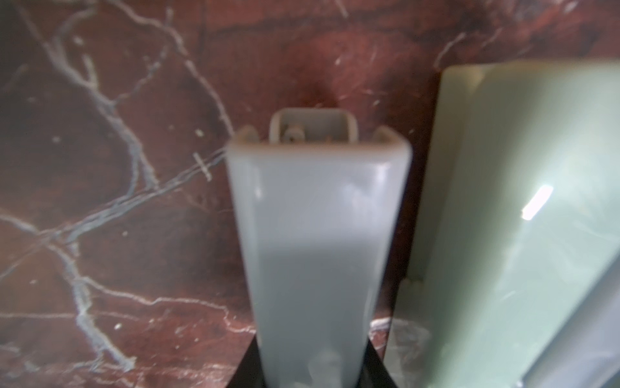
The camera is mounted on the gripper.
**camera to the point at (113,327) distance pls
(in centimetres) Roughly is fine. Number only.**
10

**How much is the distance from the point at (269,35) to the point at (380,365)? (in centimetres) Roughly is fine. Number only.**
9

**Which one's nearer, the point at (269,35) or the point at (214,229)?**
point at (269,35)

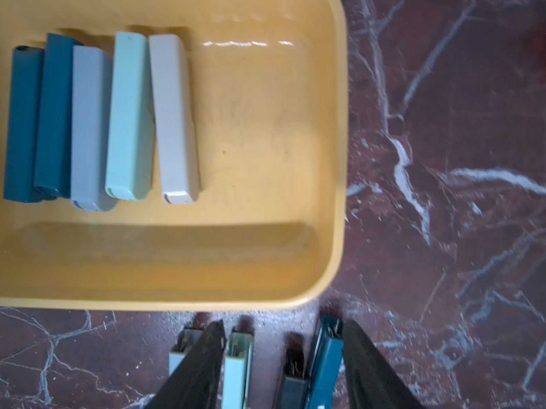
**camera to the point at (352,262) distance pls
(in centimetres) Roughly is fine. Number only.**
25

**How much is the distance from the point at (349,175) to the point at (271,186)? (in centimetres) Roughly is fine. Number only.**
8

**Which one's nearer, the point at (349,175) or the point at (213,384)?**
point at (213,384)

